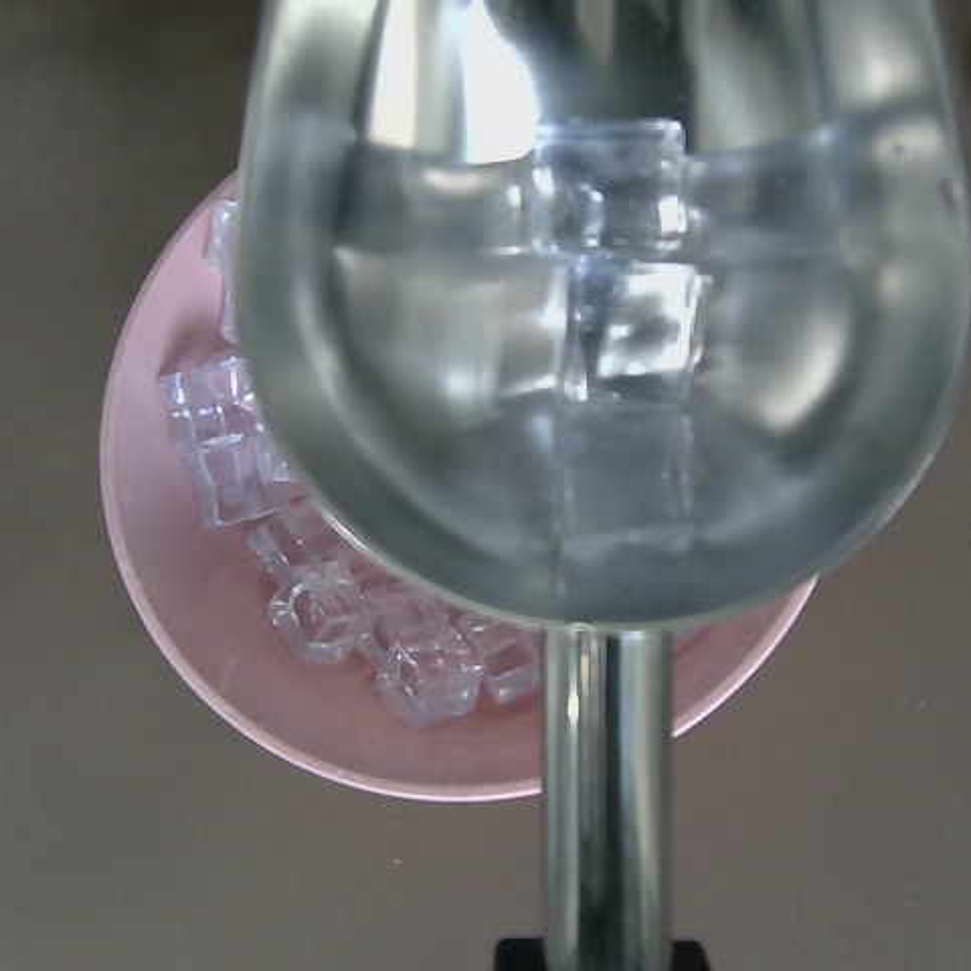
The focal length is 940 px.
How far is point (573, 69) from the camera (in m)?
0.135
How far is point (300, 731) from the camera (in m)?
0.237
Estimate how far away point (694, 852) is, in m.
0.300
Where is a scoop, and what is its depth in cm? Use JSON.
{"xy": [607, 278], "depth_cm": 12.9}
